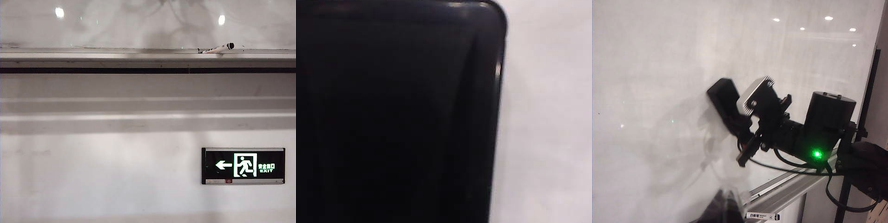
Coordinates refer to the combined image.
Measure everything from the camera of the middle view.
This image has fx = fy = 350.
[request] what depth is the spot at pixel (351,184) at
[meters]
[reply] About 0.077 meters
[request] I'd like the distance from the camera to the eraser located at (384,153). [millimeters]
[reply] About 77 millimeters
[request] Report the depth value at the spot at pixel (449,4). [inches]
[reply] About 2.9 inches
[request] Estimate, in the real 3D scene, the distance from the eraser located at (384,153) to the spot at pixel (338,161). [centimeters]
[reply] About 1.0 centimeters
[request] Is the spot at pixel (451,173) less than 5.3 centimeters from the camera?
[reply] Nope
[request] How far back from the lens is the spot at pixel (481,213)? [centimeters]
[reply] About 8.3 centimeters
